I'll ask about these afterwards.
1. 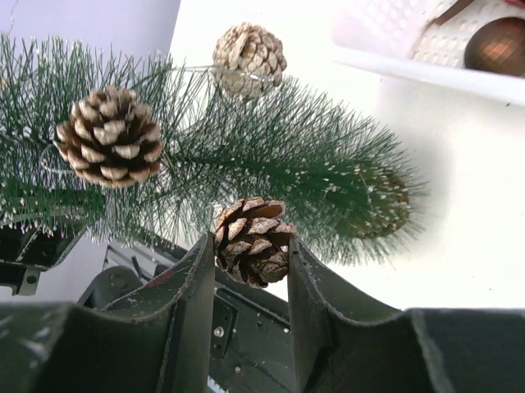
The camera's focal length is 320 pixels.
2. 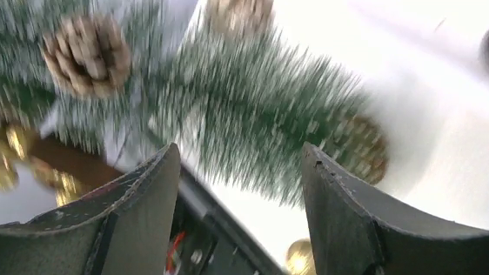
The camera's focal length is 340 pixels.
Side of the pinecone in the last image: left.
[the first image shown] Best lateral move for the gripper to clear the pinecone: right.
